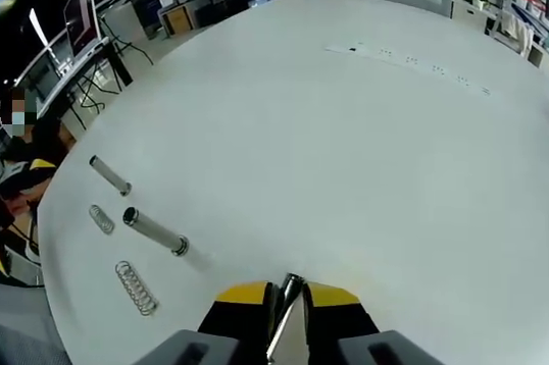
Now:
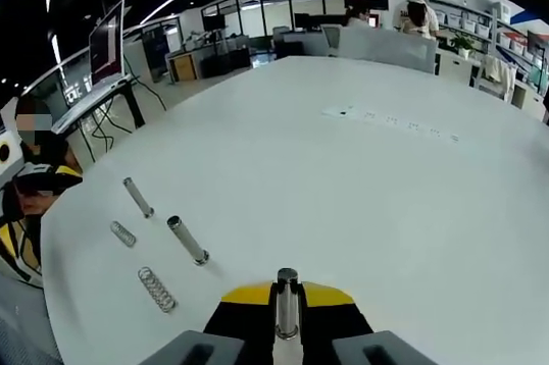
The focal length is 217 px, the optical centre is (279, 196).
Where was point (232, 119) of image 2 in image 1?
[221, 64]
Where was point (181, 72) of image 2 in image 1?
[175, 25]
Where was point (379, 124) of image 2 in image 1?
[396, 64]
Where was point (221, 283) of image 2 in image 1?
[207, 280]
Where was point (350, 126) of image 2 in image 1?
[360, 64]
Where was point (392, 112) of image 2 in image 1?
[410, 51]
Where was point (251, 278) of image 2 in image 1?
[236, 275]
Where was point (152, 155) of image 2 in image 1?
[134, 118]
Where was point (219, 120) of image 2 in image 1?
[207, 67]
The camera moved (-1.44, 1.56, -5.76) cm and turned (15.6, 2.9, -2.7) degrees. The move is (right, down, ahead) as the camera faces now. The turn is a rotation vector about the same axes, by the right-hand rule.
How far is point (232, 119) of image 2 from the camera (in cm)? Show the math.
Match in image 1: (221, 64)
Lens distortion: too large to triangulate
Estimated depth ≈ 44.2 cm
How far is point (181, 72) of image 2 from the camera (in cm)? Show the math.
Match in image 1: (175, 25)
Lens distortion: too large to triangulate
Estimated depth ≈ 384.4 cm
